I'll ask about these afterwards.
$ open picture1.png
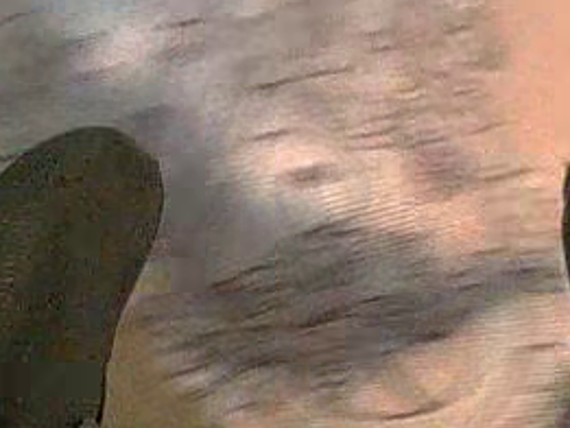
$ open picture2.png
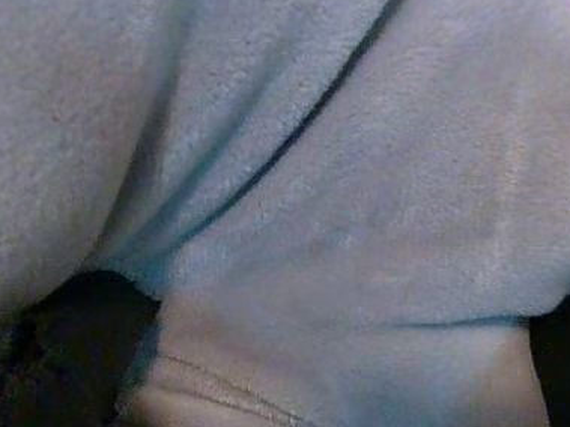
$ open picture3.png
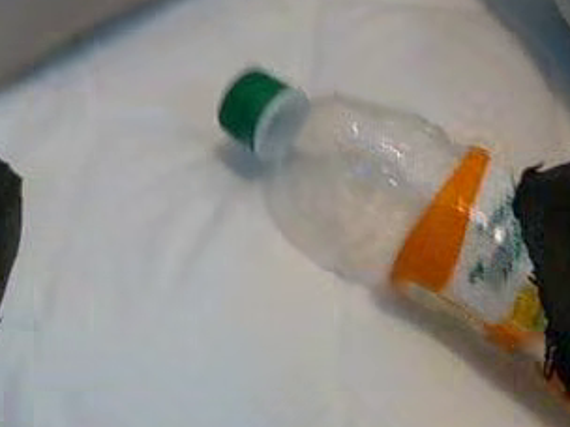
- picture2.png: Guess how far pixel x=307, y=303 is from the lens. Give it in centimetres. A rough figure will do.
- approximately 9cm
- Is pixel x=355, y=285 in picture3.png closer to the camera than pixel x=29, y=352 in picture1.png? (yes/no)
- no
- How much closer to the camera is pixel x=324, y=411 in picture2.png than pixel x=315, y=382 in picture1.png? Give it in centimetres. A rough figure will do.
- 19cm
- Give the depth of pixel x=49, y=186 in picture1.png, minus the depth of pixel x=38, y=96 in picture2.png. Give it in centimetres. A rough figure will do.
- 2cm
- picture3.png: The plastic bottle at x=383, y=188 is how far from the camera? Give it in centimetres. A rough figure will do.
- approximately 29cm
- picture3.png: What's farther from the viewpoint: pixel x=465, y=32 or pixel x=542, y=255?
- pixel x=465, y=32
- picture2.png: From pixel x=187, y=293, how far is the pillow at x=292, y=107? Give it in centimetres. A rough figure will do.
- approximately 4cm
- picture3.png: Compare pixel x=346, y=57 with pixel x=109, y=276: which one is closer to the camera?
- pixel x=109, y=276
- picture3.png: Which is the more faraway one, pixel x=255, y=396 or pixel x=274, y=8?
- pixel x=274, y=8
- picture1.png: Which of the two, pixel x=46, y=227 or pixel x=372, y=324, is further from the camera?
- pixel x=372, y=324
